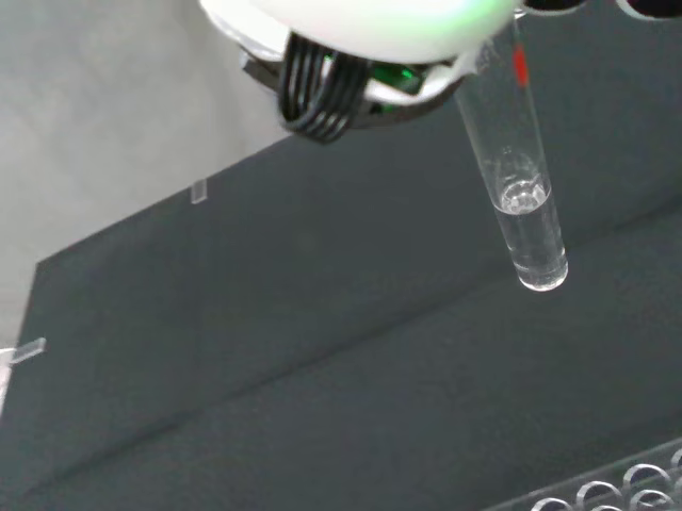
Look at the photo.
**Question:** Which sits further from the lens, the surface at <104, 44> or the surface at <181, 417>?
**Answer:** The surface at <104, 44>

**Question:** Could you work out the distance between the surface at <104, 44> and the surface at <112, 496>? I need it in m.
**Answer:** 0.472 m

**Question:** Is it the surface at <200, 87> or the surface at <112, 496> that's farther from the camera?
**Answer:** The surface at <200, 87>

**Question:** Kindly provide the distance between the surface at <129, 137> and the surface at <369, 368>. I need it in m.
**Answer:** 0.457 m

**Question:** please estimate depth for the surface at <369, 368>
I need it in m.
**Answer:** 0.516 m

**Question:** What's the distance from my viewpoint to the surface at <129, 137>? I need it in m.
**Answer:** 0.792 m

